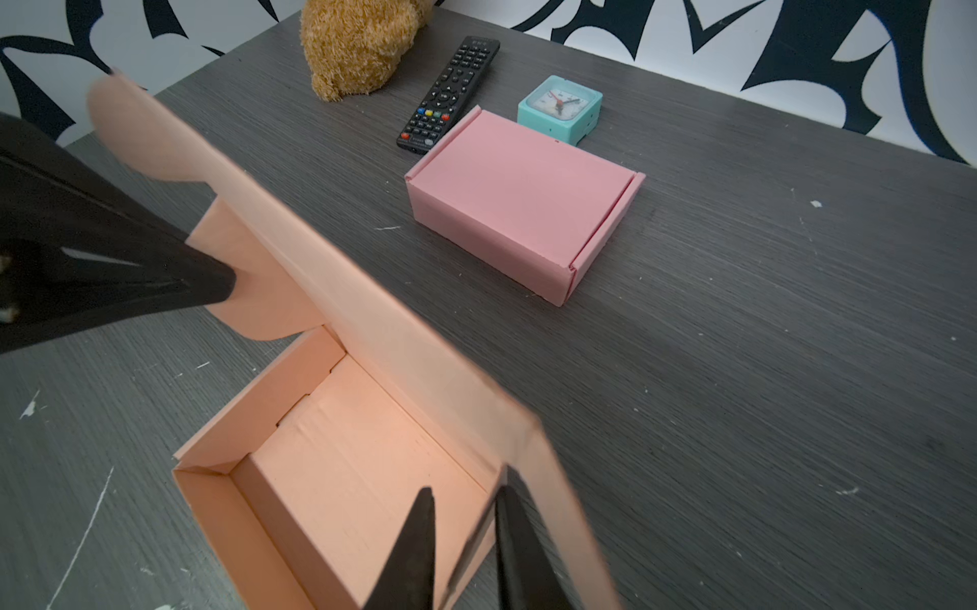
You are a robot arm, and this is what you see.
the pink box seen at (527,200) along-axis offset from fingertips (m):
0.196
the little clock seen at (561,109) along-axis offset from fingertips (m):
0.302
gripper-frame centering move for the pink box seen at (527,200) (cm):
4.8 right / 4.1 up
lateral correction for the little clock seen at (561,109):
right
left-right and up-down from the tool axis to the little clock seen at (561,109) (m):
0.093 right / 0.100 up
